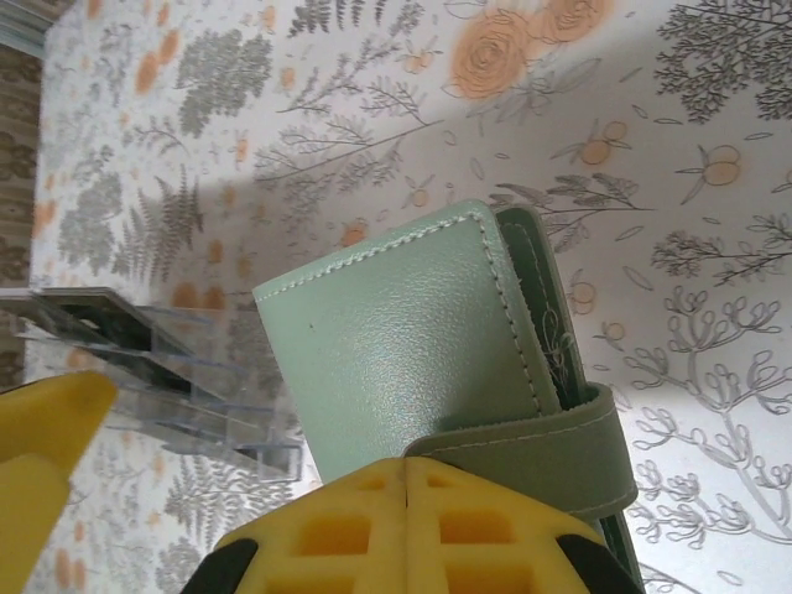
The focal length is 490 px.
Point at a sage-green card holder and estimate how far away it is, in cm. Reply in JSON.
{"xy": [422, 340], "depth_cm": 9.9}
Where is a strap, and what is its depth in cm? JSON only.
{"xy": [571, 452], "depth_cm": 8.8}
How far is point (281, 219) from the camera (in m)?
0.321
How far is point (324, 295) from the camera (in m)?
0.108
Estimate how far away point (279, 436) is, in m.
0.303
